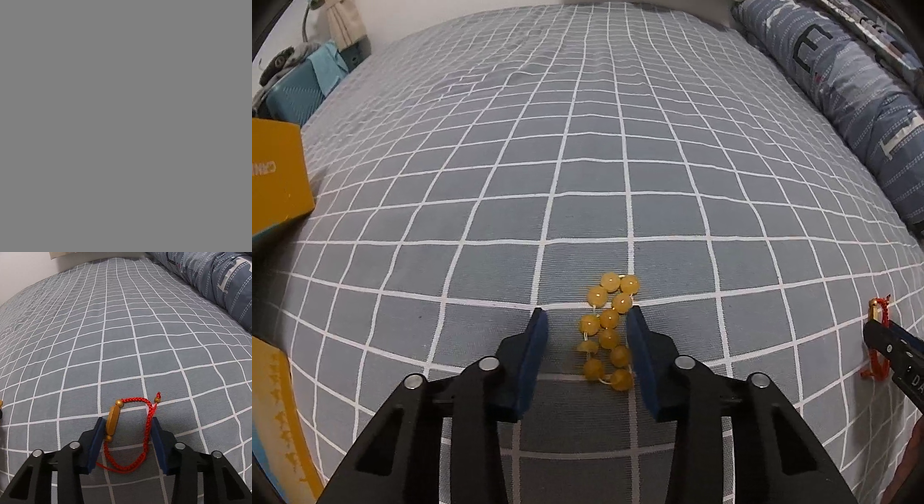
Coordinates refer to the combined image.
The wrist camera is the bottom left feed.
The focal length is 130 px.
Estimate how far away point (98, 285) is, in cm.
36.8
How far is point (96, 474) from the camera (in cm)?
10.0
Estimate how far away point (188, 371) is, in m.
0.145
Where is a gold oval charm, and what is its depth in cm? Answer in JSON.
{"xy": [112, 420], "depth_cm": 11.8}
